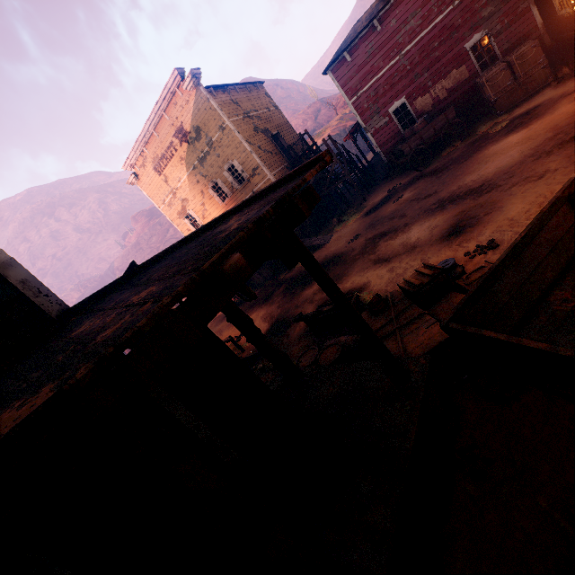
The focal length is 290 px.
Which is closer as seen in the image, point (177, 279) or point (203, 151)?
point (177, 279)

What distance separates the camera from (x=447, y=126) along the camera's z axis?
549 inches

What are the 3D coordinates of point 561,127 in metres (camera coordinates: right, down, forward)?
(7.99, -4.67, 8.37)

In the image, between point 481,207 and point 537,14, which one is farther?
point 537,14

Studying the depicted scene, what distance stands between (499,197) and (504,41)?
11.1 meters

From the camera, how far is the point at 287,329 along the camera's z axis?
34.2 feet

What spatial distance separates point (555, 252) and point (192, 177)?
2151 cm

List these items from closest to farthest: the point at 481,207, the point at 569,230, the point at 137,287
the point at 137,287 → the point at 569,230 → the point at 481,207

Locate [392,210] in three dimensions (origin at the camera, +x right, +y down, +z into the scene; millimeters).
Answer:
(4727, -3469, 12984)

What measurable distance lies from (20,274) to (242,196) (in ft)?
60.6

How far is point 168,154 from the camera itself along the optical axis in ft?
67.3

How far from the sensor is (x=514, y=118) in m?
11.6

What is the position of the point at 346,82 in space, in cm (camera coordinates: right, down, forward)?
(328, -1144, 1602)

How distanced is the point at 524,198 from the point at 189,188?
66.5 ft

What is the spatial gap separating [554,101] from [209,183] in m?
18.3

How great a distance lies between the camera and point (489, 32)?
1306cm

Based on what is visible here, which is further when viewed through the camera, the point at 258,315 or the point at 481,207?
the point at 258,315

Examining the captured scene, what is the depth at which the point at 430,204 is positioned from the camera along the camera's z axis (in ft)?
34.4

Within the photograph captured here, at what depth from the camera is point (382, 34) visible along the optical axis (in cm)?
1439

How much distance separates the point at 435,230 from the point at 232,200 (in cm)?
1546

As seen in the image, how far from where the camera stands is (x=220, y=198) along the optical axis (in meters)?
21.0

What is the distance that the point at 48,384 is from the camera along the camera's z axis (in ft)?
4.28

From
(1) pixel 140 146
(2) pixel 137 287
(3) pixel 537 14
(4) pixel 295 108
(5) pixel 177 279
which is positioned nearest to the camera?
(5) pixel 177 279
